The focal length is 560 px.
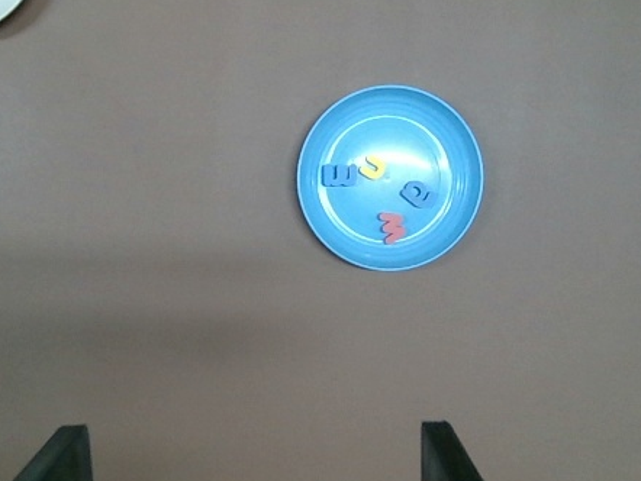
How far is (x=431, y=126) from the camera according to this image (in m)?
0.609

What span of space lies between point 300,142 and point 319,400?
292mm

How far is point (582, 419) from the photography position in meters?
0.652

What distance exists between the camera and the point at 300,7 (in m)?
0.604

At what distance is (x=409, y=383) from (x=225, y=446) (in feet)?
0.731

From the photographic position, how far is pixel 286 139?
2.020 ft

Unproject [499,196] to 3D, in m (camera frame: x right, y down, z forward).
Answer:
(0.197, -0.049, 0.628)

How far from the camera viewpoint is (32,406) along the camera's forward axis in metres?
0.634

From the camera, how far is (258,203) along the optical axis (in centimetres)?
62.1

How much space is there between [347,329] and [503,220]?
212 mm

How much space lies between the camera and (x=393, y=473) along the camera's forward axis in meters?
0.652

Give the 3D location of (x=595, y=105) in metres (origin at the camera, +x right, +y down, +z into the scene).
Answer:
(0.301, -0.149, 0.622)

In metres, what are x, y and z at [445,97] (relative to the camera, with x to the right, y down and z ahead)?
(0.137, -0.156, 0.617)

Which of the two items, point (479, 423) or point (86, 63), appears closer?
point (86, 63)

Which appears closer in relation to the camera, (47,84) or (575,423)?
(47,84)

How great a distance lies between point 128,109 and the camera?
1.993ft

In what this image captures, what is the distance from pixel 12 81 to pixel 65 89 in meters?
0.061

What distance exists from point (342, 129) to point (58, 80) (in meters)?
0.319

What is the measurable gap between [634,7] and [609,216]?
0.748 ft

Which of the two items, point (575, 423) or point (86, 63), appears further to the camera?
point (575, 423)

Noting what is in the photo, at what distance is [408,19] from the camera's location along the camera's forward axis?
23.95 inches
